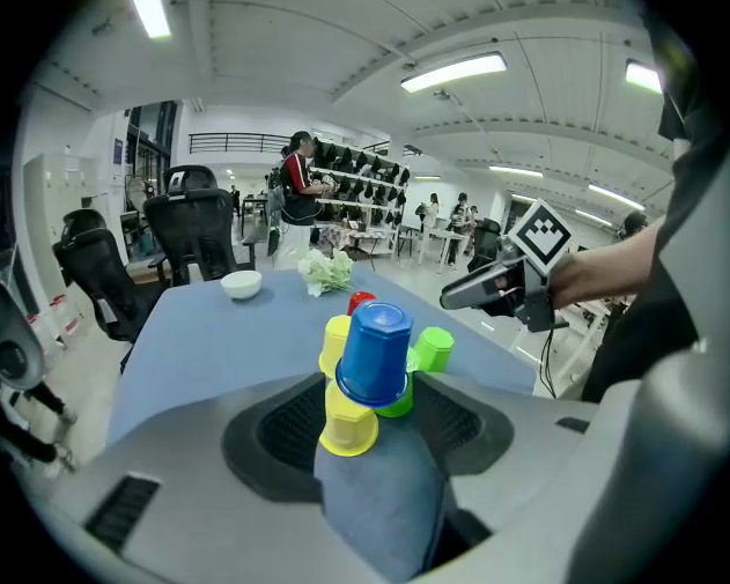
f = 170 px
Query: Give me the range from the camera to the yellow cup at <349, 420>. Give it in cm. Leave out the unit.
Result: 13
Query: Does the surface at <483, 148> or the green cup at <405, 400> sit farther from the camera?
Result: surface at <483, 148>
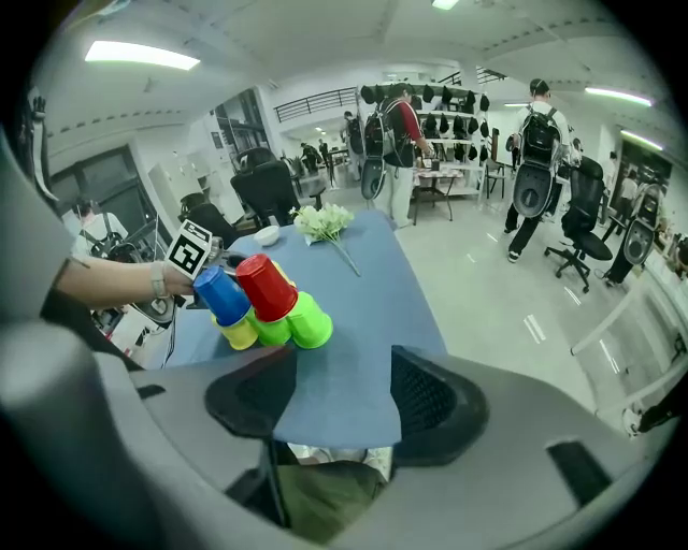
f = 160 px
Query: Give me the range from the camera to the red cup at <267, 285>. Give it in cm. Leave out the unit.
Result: 19
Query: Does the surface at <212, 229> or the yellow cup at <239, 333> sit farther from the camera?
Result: surface at <212, 229>
